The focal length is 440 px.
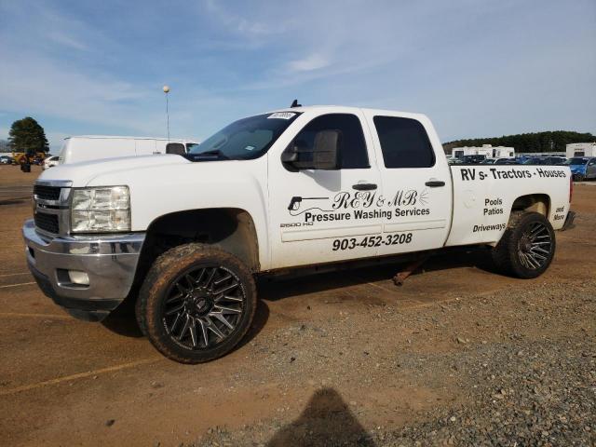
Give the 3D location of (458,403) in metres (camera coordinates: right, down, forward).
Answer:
(1.00, 1.12, 2.73)

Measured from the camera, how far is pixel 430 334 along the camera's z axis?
12.5ft

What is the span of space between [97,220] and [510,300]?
162 inches

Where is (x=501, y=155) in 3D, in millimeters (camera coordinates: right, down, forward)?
(27761, -9211, 59719)

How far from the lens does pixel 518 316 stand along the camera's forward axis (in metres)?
4.21

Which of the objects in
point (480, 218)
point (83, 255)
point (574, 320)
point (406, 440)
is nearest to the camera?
point (406, 440)

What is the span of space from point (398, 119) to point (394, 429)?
3174 millimetres

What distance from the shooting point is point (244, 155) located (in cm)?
376

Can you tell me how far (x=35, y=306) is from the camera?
452cm

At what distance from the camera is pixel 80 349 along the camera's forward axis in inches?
141

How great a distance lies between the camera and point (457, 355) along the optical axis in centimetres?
340

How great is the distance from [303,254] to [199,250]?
971 mm

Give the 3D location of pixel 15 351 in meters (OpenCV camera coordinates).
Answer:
(-2.27, 1.03, 3.52)

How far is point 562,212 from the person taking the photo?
5.80 metres

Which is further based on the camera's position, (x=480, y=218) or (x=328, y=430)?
(x=480, y=218)

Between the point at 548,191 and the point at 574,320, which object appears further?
the point at 548,191

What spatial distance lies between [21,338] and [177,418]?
200cm

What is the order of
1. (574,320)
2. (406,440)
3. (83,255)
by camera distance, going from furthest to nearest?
(574,320)
(83,255)
(406,440)

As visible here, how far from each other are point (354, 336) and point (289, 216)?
1.18m

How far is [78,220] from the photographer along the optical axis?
3000mm

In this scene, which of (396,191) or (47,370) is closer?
(47,370)

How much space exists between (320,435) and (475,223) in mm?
3411

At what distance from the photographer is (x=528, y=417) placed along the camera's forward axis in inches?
101
